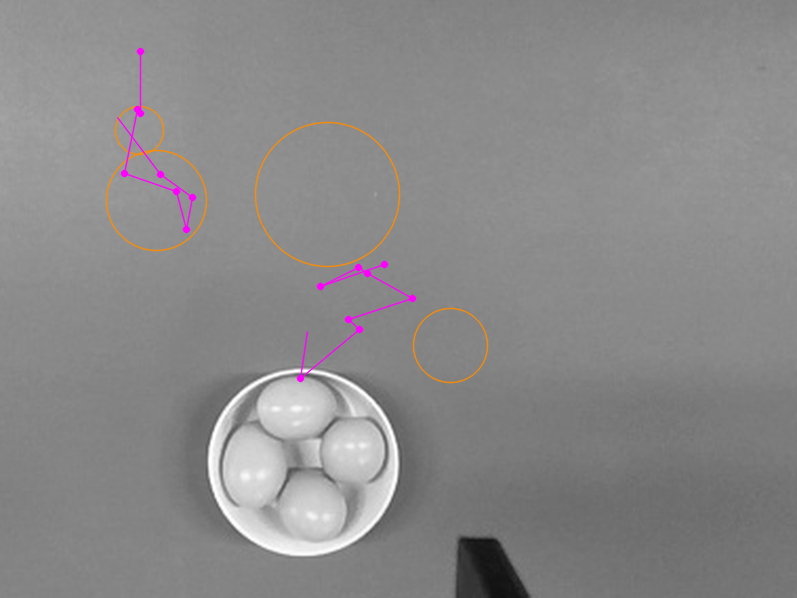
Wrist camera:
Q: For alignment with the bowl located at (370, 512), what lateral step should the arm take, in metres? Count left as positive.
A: -0.072
